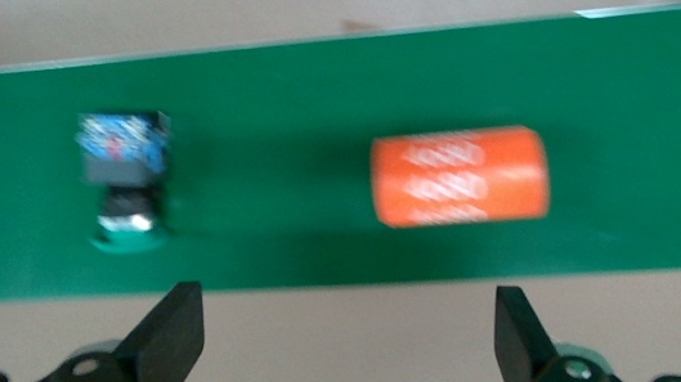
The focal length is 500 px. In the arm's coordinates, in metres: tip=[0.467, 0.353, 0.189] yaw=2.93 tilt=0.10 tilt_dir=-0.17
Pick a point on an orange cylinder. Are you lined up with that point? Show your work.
Orange cylinder: at (458, 176)
Where the gripper would land: (396, 167)
Error right in the picture ≈ 0.038 m
Error up in the picture ≈ 0.023 m
Picture right, in the arm's axes = (cos(yaw), sin(yaw)) = (cos(2.93), sin(2.93)) = (-0.978, 0.210)
Picture up, in the arm's axes = (-sin(yaw), cos(yaw)) = (-0.210, -0.978)
Move = error right × picture right + error up × picture up = 0.038 × (-0.978, 0.210) + 0.023 × (-0.210, -0.978) = (-0.042, -0.015) m
Goal = tip + move = (0.467, 0.353) + (-0.042, -0.015) = (0.425, 0.338) m
Length of the move = √((-0.042)² + (-0.015)²) = 0.045 m
Lined up (within 0.02 m)? 0.045 ≥ 0.02, so no
